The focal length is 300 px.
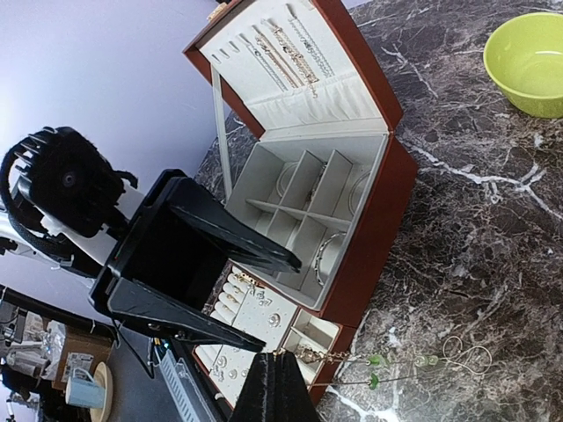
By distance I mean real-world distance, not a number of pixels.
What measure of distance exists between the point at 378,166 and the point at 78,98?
0.72 m

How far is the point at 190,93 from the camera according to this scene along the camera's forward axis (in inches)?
29.91

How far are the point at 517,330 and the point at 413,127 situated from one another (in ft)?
0.77

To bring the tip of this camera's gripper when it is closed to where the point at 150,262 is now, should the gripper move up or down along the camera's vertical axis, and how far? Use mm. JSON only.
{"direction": "up", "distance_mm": 23}

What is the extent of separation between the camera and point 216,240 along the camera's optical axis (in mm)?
175

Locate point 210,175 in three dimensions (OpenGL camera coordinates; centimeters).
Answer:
(-14.4, 8.4, -68.0)

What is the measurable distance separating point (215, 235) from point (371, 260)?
155 mm

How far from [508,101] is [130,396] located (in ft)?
2.75

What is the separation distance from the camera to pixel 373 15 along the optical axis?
459 millimetres

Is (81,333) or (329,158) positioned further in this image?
(81,333)

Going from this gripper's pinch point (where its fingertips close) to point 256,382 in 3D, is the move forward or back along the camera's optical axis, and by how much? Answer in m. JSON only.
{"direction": "back", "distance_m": 0.020}

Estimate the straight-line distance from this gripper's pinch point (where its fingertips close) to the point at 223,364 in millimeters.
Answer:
283

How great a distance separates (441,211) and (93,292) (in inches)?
10.90

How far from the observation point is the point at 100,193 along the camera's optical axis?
0.13m

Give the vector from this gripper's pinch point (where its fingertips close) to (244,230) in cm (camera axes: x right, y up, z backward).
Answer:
(-1.4, 4.3, -5.1)

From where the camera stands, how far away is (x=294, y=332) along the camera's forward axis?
29.0 centimetres

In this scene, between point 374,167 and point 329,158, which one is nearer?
point 374,167

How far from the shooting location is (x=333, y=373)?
0.25m

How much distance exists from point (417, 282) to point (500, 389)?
4.58 inches

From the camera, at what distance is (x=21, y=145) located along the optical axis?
99mm

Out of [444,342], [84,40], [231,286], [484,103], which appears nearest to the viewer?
[444,342]

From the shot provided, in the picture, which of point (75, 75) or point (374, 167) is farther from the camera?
point (75, 75)

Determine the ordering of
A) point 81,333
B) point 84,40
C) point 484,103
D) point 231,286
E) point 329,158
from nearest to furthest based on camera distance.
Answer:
point 484,103, point 329,158, point 231,286, point 84,40, point 81,333

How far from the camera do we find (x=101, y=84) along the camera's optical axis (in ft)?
2.07

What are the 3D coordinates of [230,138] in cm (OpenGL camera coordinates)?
(-10.2, 17.2, -69.1)

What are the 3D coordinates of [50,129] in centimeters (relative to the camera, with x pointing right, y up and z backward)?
(-9.5, 3.5, -10.1)

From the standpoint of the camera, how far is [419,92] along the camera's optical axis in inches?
12.40
